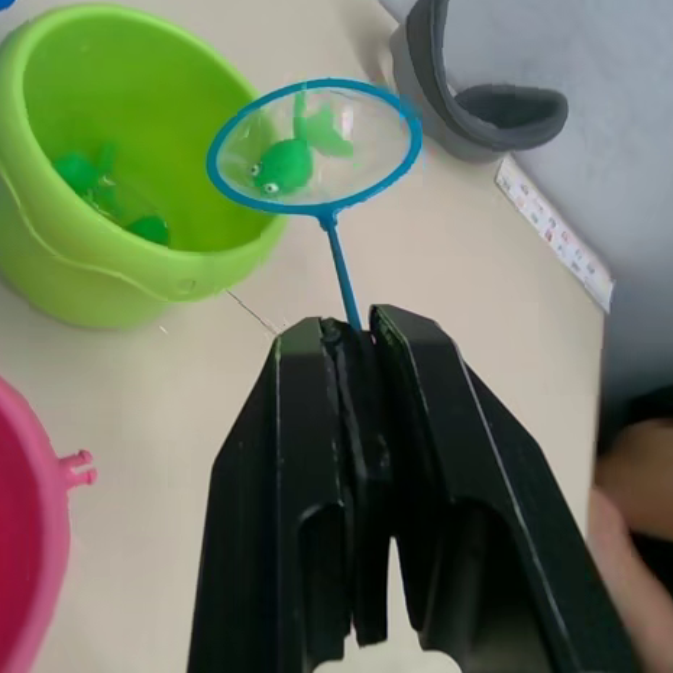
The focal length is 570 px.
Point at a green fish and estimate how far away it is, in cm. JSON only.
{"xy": [282, 172], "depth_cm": 20.1}
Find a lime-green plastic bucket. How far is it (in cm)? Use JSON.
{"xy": [172, 86], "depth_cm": 25.1}
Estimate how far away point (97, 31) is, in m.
0.22
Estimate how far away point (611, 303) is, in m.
0.71
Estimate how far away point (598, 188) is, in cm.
62.8
